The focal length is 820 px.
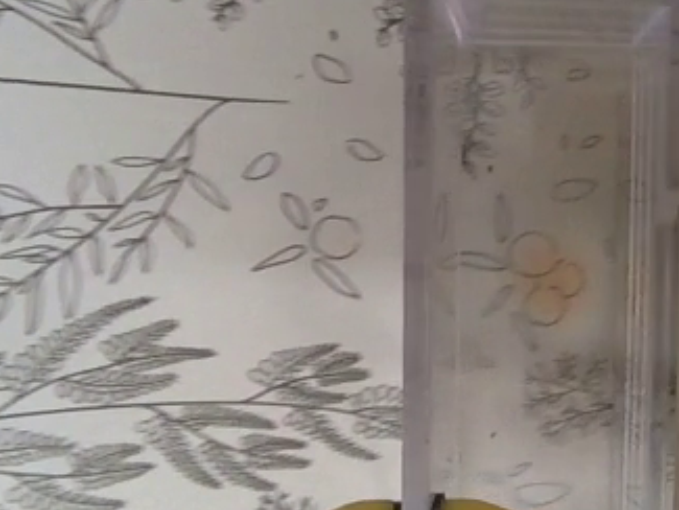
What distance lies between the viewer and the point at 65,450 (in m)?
0.142

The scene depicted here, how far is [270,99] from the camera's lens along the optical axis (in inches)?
5.58

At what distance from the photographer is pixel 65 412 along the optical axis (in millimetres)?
141

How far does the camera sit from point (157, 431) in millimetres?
144

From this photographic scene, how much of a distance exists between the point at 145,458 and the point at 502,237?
0.243 ft

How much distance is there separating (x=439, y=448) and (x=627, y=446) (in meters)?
0.038

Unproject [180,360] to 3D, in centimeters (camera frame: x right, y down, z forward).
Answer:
(-2.7, 1.8, 14.3)

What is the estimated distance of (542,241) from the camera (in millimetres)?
150

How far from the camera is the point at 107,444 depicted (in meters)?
0.142

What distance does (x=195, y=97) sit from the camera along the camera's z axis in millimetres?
140

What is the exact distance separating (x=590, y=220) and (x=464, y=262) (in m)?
0.026

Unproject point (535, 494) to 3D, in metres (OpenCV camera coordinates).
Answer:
(0.038, 0.046, 0.154)

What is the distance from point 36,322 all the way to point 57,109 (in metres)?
0.035

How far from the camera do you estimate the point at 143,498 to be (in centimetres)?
14.4

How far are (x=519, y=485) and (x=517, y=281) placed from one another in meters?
0.039

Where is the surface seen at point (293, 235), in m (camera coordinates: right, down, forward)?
(-0.008, -0.004, 0.144)

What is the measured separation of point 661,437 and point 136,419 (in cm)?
9.6

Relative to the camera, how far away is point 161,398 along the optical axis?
0.470 ft
